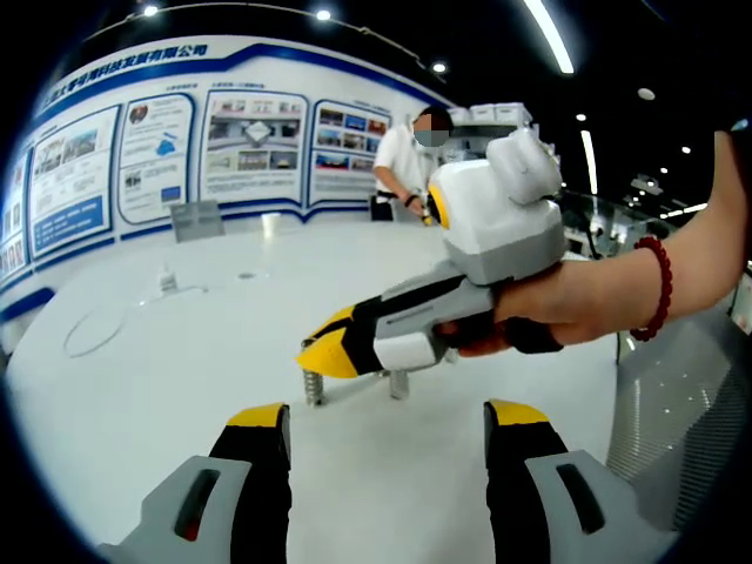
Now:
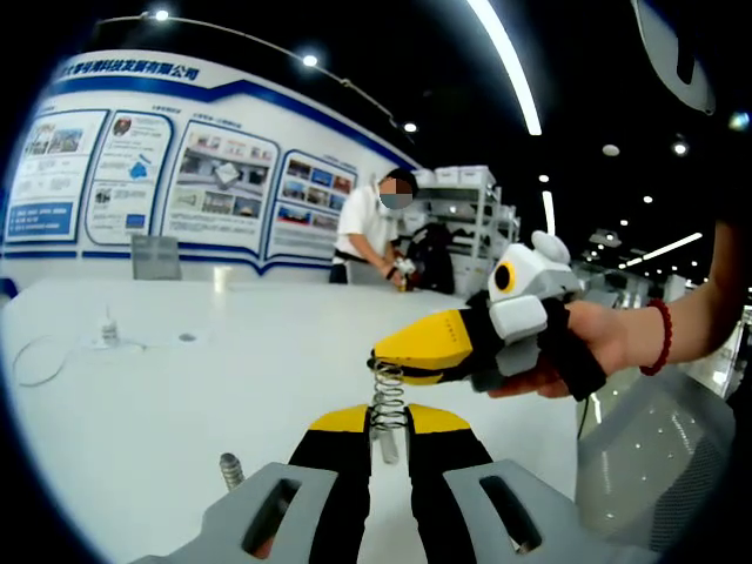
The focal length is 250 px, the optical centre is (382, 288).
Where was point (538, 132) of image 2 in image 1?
[571, 72]
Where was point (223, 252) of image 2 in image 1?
[265, 205]
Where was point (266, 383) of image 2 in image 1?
[329, 302]
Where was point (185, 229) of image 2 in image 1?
[223, 191]
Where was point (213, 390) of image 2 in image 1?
[279, 312]
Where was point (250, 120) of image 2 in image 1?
[273, 79]
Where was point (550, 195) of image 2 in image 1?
[589, 135]
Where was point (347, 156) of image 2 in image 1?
[378, 100]
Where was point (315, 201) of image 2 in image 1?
[352, 146]
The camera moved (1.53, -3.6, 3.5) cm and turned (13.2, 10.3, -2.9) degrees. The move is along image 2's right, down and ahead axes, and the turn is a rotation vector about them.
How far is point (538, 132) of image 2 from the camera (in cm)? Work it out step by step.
In image 1: (571, 72)
Lens distortion: too large to triangulate
Depth by eye ≈ 192.7 cm
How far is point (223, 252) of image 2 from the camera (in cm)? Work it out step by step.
In image 1: (265, 205)
Lens distortion: too large to triangulate
Depth by eye ≈ 183.0 cm
